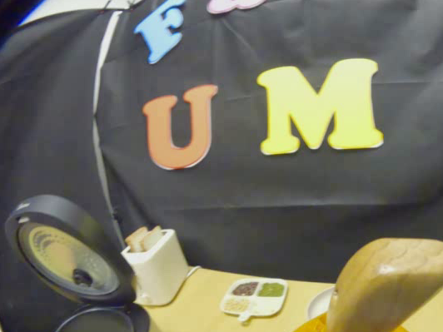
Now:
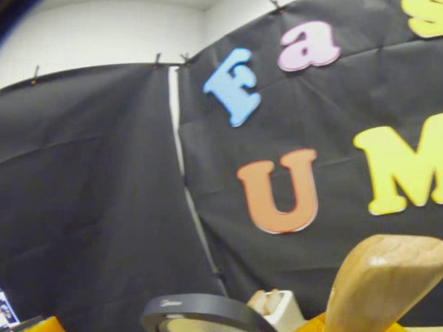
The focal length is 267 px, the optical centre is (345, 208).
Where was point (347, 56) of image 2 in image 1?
[273, 1]
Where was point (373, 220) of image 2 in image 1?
[264, 160]
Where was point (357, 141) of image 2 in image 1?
[260, 79]
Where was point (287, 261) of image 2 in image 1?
[177, 199]
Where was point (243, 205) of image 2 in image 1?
[143, 139]
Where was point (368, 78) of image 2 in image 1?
[286, 21]
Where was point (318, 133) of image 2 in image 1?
[225, 70]
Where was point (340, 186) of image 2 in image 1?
[235, 123]
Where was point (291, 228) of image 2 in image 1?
[184, 164]
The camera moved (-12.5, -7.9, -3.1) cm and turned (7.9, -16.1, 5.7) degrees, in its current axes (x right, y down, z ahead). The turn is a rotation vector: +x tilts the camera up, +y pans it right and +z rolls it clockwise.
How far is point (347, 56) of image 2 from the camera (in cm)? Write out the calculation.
Same point in image 1: (273, 1)
Lens distortion: too large to triangulate
Depth ≈ 78.6 cm
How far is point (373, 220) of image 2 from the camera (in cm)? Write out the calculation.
Same point in image 1: (264, 160)
Lens distortion: too large to triangulate
Depth ≈ 83.9 cm
